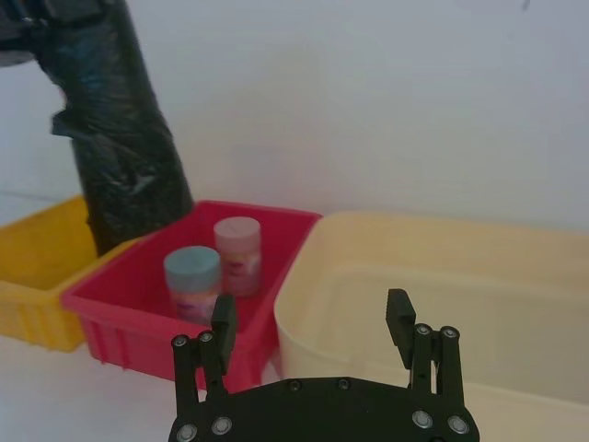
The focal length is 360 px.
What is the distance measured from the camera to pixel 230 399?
10.6 centimetres

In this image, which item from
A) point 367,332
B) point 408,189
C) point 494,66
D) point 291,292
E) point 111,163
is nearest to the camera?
point 111,163

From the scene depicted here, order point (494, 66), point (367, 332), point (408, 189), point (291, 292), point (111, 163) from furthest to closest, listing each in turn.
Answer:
point (408, 189)
point (494, 66)
point (367, 332)
point (291, 292)
point (111, 163)

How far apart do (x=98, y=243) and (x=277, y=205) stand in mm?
249

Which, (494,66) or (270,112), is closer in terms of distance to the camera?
(494,66)

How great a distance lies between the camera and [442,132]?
0.449 m

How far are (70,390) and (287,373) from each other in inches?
7.25

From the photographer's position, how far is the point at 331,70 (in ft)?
1.502

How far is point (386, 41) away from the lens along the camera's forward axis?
1.401 ft

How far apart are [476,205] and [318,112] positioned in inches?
9.43

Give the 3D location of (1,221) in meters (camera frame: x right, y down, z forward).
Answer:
(-0.487, 0.002, 0.597)

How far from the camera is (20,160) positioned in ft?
2.217

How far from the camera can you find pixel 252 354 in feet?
0.899

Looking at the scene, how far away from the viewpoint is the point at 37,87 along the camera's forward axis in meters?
0.598

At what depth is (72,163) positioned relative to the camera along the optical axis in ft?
2.105

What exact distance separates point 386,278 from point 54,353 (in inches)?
14.30

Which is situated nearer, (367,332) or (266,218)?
(367,332)

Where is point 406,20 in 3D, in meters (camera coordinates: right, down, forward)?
(0.128, -0.229, 0.413)

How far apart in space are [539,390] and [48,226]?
0.571m

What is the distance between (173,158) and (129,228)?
4.9 cm

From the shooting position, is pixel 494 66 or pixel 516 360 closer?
pixel 516 360

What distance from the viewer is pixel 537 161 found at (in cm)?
43.2

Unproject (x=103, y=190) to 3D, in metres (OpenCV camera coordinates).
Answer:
(-0.108, -0.017, 0.204)
